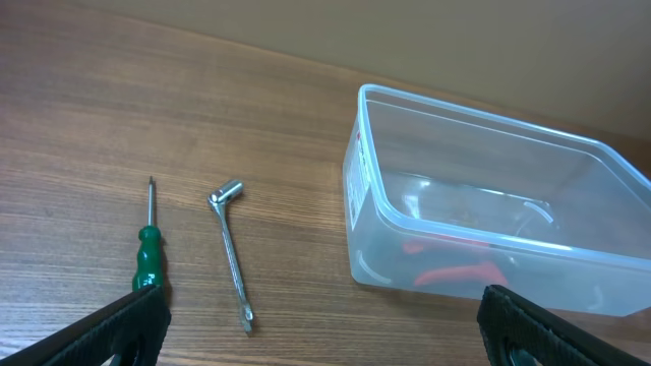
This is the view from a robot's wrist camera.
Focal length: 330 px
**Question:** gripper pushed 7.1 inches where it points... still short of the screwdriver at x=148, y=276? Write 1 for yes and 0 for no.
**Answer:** 0

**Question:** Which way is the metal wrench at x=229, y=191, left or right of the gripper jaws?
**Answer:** Left.

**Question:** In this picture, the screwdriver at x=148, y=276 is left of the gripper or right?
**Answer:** Left.

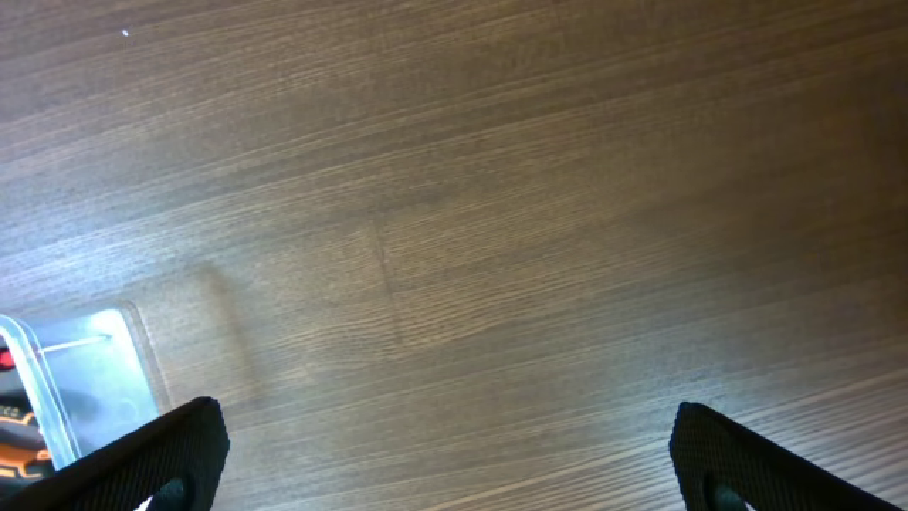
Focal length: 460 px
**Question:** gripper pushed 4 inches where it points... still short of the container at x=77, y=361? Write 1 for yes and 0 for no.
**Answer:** 1

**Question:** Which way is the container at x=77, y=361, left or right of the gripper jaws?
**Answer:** Left.

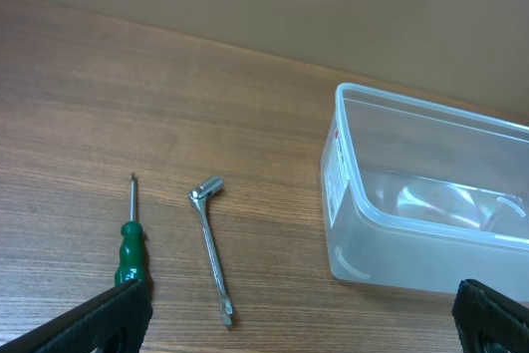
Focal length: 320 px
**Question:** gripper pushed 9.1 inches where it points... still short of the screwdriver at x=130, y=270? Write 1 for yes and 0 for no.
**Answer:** 0

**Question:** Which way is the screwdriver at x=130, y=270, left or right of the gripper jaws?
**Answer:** Left.

